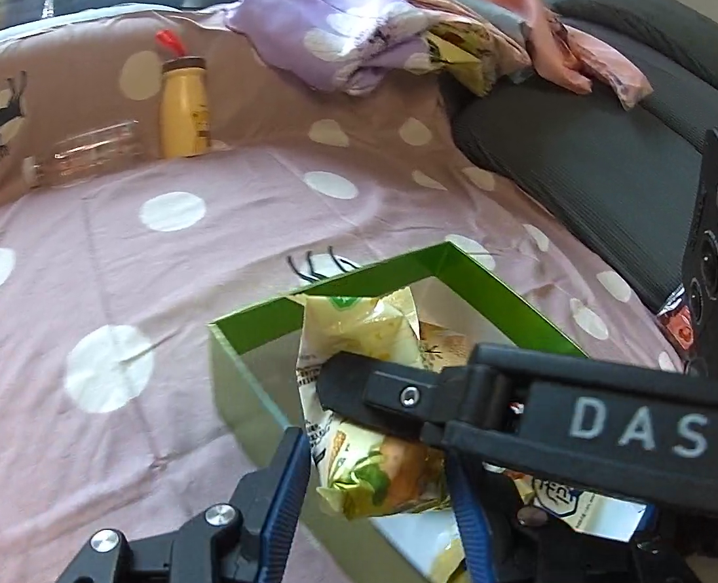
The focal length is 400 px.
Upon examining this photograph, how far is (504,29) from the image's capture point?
591mm

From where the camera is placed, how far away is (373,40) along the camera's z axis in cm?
49.7

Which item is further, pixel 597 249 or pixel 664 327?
pixel 597 249

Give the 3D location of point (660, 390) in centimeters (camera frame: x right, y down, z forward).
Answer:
(3.7, 1.1, 3.8)

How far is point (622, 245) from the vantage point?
59.0 centimetres

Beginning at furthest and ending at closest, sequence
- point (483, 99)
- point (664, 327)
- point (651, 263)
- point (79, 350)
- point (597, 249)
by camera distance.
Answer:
point (483, 99) > point (597, 249) > point (651, 263) > point (664, 327) > point (79, 350)

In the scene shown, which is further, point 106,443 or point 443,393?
point 106,443

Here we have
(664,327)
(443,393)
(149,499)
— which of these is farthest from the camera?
(664,327)

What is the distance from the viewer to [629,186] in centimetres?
58.7

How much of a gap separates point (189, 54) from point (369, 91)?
0.948ft

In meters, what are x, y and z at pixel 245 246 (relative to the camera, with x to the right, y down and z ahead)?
(-0.102, -0.041, 0.349)

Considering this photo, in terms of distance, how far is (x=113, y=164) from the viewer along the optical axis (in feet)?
1.337

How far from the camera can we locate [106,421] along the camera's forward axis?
198 mm

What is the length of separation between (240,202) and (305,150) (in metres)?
0.189

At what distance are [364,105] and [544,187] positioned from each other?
0.355m

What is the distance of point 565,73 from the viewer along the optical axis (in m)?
0.626

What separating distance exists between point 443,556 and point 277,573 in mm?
126

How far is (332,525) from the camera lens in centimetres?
15.5

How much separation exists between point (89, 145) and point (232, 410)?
16.14 inches

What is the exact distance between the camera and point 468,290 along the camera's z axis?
0.308m

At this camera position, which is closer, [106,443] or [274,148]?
[106,443]

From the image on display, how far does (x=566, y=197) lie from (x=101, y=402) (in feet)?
2.406

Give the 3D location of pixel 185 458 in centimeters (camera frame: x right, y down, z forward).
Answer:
(-10.0, 9.1, 19.8)
